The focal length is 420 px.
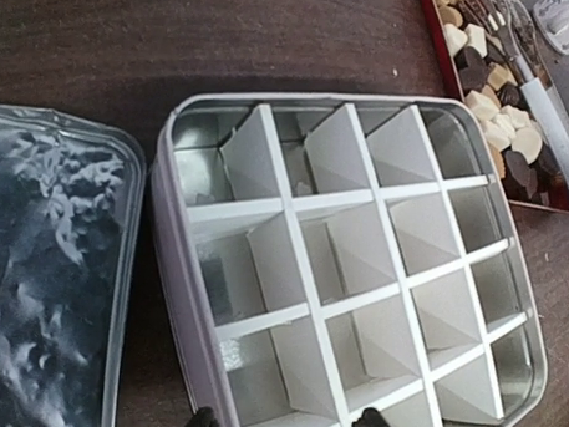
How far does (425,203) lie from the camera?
211 mm

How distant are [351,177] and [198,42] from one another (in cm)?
12.2

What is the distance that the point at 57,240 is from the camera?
167 millimetres

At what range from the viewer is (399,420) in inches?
7.08

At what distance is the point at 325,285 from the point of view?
0.708 ft

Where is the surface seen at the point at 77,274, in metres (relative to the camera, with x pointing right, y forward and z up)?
(-0.090, 0.167, -0.027)

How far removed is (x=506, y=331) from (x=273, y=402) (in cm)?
12.9

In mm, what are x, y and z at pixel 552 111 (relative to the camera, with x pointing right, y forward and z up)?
(236, 311, 90)

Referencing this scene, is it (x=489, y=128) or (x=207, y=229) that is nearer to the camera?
(x=207, y=229)

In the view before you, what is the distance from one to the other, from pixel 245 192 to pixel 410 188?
0.259 feet

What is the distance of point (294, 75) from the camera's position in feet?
0.826

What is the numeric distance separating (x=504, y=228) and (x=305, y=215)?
12.3 centimetres

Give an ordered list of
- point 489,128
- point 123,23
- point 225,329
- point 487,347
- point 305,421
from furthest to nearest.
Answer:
point 489,128 > point 123,23 > point 487,347 > point 305,421 > point 225,329

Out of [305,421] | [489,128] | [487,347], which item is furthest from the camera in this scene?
[489,128]

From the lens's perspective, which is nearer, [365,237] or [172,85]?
[365,237]

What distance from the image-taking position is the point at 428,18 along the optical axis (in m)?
0.328

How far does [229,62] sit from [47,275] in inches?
6.06

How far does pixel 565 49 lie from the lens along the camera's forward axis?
45.8 cm

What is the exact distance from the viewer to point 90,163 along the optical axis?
181 mm

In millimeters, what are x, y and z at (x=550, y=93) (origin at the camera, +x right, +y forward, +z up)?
(246, 323, 110)

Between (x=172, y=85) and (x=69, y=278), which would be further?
(x=172, y=85)

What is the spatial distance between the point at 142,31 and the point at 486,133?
24.3 centimetres

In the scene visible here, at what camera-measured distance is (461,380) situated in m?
0.200
